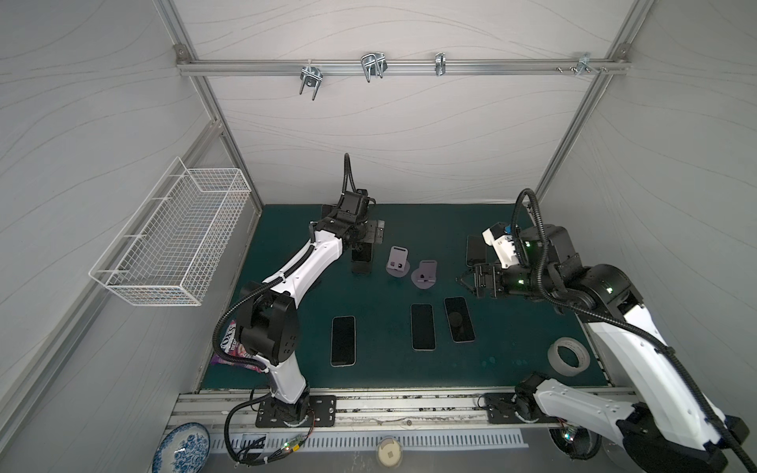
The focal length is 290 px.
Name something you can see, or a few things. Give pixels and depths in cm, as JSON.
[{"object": "purple edged black phone", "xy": [459, 315], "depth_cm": 95.0}, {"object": "black phone", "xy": [343, 354], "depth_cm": 84.6}, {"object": "black phone on grey stand", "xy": [422, 316], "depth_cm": 93.5}, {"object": "black phone", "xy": [360, 254], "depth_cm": 100.9}, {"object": "blue white ceramic plate", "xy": [186, 447], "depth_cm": 68.9}, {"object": "white wire basket", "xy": [170, 253], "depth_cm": 69.5}]
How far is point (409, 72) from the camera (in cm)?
80.9
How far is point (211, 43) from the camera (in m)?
0.799
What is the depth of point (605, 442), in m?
0.702
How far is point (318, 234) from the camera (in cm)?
60.9
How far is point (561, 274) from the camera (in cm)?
44.9
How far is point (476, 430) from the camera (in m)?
0.739
